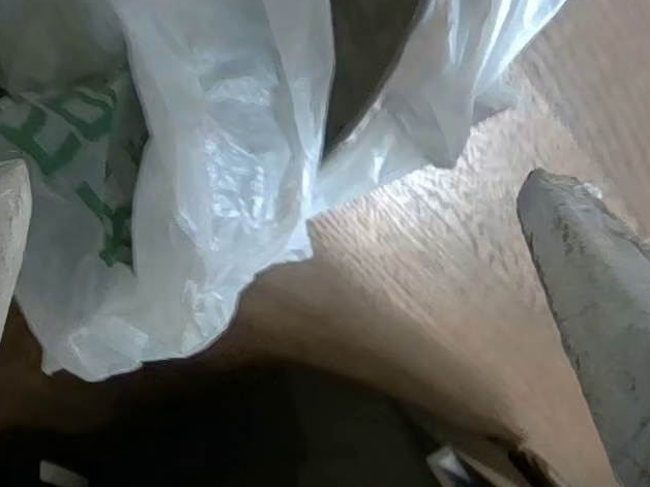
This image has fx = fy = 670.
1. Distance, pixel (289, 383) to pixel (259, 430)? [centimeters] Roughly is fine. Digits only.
8
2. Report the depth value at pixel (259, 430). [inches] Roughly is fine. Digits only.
22
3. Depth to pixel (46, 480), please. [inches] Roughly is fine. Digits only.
21
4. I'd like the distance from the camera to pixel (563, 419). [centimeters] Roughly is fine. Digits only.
85
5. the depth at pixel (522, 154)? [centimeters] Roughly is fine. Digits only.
61
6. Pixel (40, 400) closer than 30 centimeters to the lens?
Nope.
